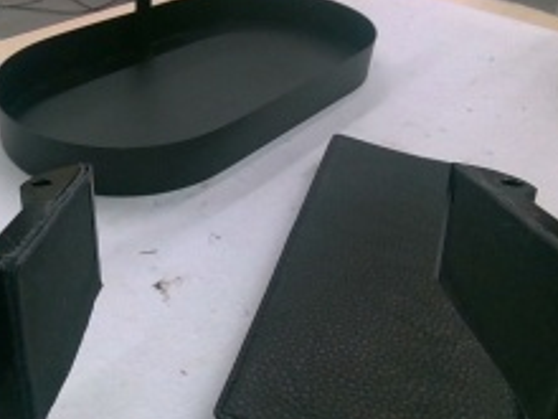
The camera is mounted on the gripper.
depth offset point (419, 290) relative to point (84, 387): 3.5 cm.
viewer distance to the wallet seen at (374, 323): 21.2 cm.
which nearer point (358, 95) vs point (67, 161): Point (67, 161).
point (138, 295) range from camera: 23.0 cm.
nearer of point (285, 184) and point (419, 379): Point (419, 379).
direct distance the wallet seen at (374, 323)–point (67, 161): 16.5 cm.
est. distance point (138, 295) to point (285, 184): 11.0 cm.
